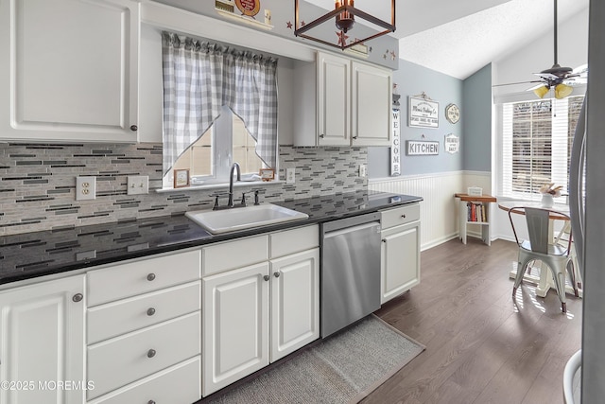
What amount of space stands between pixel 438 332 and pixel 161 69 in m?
2.65

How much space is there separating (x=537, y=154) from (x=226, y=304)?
16.1 ft

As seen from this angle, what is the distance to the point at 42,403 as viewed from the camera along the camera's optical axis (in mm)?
1180

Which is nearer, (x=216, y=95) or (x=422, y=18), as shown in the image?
(x=216, y=95)

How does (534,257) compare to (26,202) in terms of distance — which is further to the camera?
(534,257)

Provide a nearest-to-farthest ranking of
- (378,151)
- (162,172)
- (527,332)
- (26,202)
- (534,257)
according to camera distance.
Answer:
(26,202), (162,172), (527,332), (534,257), (378,151)

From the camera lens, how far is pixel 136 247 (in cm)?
138

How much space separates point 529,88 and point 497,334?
12.3 feet

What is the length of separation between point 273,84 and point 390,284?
74.6 inches

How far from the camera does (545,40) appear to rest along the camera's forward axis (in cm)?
421

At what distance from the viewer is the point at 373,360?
2.03 m

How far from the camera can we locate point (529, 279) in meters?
3.31

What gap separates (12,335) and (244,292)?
928 mm

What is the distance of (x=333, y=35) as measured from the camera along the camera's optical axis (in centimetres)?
254

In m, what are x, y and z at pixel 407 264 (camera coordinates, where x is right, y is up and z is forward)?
(0.93, -0.55, 2.78)

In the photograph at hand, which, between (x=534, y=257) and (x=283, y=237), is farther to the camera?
(x=534, y=257)

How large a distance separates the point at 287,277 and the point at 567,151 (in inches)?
175

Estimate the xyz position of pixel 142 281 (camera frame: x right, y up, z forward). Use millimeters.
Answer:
(-702, -348, 1376)

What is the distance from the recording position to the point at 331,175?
9.63ft

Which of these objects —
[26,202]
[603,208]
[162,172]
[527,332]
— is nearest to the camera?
[603,208]

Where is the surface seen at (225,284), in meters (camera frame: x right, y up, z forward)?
(-0.40, -0.43, 1.63)

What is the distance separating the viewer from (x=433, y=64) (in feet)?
13.8

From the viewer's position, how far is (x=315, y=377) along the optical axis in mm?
1885
